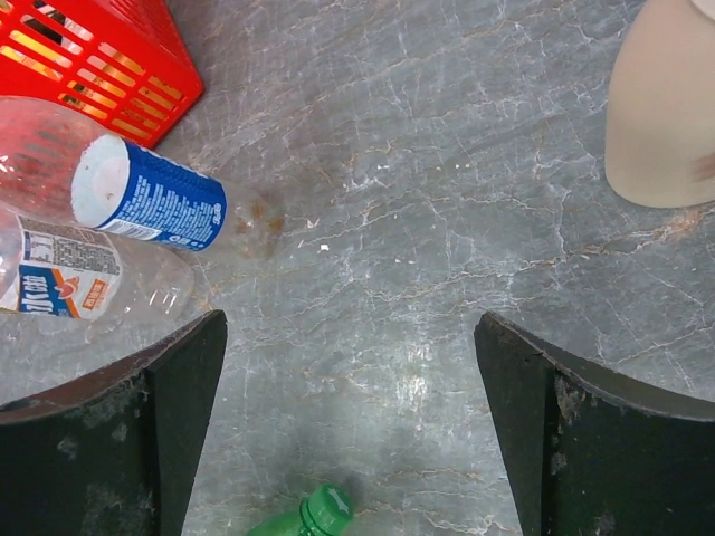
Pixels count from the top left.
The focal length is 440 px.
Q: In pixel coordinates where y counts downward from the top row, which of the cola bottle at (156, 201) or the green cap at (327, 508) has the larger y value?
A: the green cap
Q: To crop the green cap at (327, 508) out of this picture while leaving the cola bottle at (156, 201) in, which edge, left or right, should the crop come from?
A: right
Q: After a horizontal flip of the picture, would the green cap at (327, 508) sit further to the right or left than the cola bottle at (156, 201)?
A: left
